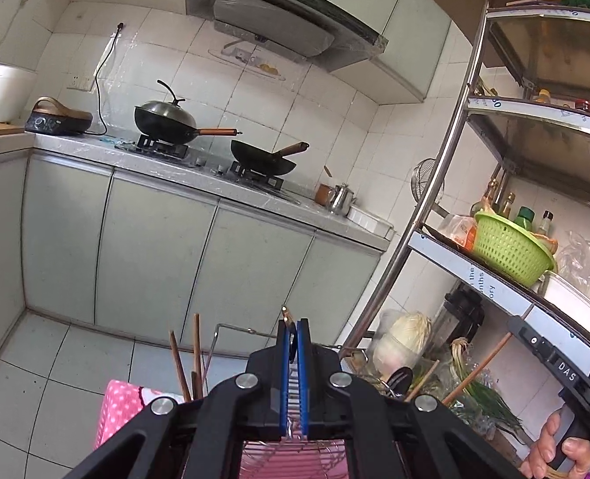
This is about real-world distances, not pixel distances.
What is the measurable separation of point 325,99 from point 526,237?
1382 millimetres

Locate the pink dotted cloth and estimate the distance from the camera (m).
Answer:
(119,406), 0.298 m

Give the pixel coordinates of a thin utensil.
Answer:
(286,314)

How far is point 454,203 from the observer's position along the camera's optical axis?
949 millimetres

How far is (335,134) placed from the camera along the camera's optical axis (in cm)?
154.6

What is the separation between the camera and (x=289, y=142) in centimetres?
147.8

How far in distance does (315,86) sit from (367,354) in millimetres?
1405

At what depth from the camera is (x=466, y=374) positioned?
542 millimetres

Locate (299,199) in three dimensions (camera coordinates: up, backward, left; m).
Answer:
(0.181, -1.231, -0.020)

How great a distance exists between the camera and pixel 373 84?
129.6cm

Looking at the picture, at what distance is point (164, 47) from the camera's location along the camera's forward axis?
103.8 cm

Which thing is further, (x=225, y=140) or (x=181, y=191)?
(x=225, y=140)

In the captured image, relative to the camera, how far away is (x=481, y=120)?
575mm

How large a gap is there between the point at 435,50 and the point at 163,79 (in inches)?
57.76

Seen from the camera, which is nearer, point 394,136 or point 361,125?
point 394,136

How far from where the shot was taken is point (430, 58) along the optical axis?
1107 mm

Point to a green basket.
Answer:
(511,247)

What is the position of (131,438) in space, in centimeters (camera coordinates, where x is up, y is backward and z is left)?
(-5.2, -4.8, 4.4)

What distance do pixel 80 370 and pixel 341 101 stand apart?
1.879 meters
